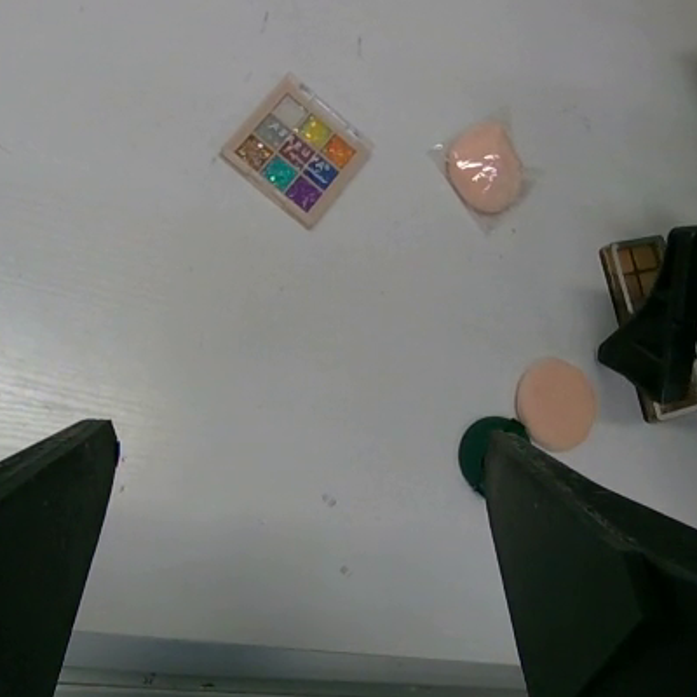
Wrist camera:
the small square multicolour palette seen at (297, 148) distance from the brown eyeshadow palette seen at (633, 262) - 252 mm
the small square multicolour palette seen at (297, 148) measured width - 71 mm
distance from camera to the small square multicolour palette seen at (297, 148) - 423 mm
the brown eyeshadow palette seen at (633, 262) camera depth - 484 mm
